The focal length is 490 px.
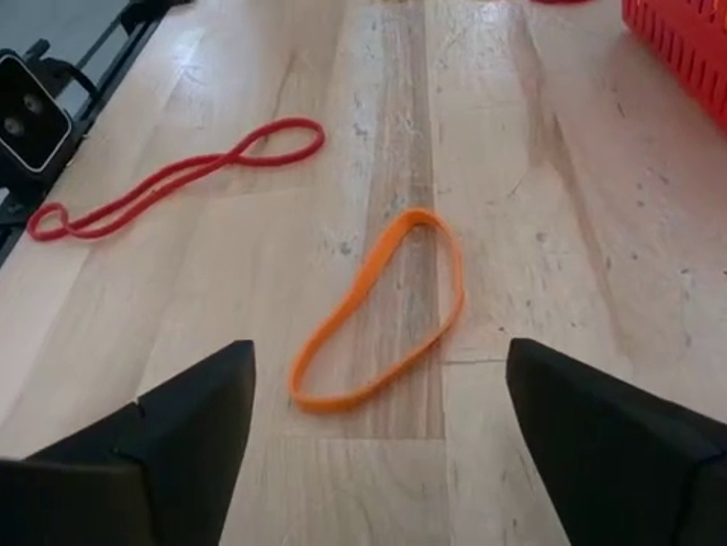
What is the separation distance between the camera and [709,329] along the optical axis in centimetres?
13.0

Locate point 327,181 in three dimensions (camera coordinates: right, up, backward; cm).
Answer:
(-1.5, 3.7, -19.5)

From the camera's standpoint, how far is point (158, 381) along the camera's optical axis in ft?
0.495

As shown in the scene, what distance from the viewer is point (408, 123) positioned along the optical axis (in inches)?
8.21

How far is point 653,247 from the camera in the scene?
0.487ft

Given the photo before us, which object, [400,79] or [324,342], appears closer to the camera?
[324,342]

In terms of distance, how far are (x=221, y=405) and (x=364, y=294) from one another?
0.081 meters

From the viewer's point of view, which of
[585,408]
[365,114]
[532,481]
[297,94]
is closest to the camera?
[585,408]

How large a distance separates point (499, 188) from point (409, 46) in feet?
0.376

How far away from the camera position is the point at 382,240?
16.7 cm

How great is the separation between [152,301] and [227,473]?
0.344 feet

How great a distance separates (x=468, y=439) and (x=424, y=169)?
10.4 cm

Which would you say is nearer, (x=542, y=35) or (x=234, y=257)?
(x=234, y=257)

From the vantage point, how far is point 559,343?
0.443 feet

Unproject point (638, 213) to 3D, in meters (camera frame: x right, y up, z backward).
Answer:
(0.085, 0.019, -0.157)

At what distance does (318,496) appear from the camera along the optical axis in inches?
4.76

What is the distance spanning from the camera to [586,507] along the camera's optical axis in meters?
0.081
